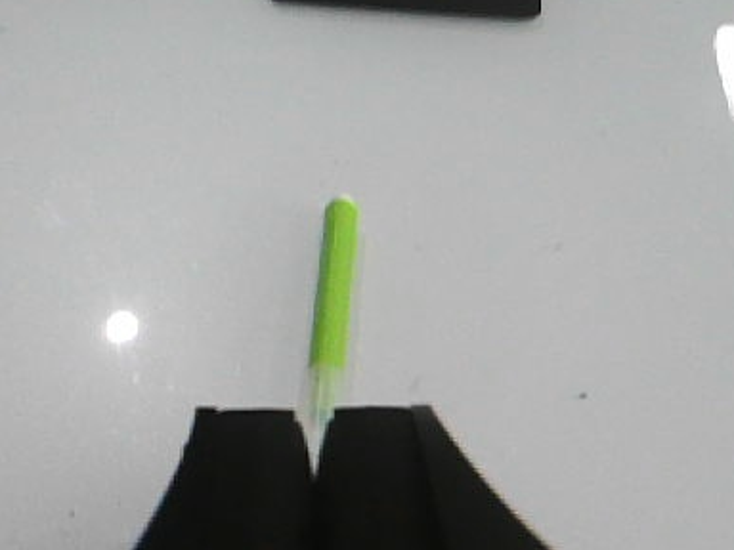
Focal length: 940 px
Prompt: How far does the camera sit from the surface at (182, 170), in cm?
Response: Approx. 47.7 cm

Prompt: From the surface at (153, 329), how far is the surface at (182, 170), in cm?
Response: Approx. 9.6 cm

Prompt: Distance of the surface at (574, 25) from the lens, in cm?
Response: Approx. 55.7 cm

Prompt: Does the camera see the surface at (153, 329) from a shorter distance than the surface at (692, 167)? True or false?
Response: True

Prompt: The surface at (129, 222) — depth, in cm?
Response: Approx. 45.5 cm

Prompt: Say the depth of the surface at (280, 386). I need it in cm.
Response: Approx. 40.8 cm

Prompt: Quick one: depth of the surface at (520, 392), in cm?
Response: Approx. 41.4 cm

